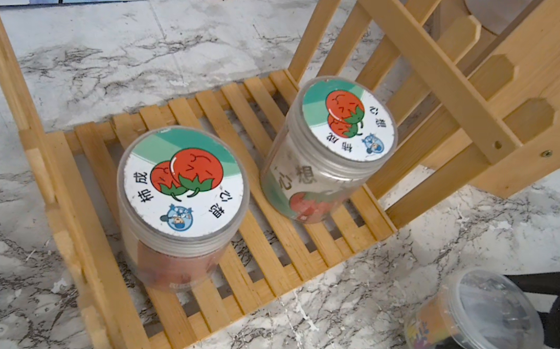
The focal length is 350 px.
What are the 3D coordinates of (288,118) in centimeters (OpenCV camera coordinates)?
(0.3, -3.9, 29.1)

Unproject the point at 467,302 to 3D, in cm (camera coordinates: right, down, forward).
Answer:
(13.0, 8.8, 27.4)

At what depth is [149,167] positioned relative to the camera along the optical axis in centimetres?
20.8

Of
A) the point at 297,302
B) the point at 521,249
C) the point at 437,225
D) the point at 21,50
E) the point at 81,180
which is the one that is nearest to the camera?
the point at 81,180

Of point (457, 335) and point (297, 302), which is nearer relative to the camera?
point (457, 335)

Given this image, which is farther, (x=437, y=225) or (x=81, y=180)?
(x=437, y=225)

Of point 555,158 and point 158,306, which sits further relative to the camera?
point 555,158

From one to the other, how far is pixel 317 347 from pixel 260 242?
98mm

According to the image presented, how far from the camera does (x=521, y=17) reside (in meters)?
0.348

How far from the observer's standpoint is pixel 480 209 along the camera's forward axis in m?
0.467

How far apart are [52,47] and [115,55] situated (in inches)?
2.61

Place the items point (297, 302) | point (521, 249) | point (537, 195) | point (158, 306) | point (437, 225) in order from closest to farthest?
1. point (158, 306)
2. point (297, 302)
3. point (437, 225)
4. point (521, 249)
5. point (537, 195)

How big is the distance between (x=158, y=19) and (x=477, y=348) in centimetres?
44.0

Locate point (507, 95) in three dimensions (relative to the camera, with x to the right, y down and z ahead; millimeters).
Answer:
(197, -61, 382)

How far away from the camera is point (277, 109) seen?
40.5 centimetres

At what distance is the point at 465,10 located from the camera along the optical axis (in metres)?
0.523

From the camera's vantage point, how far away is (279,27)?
51.1 centimetres

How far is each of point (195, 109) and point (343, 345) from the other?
10.09 inches

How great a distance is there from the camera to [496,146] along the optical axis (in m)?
0.288

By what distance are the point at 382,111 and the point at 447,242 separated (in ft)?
0.620

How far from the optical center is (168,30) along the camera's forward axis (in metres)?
0.435

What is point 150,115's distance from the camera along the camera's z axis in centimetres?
34.0
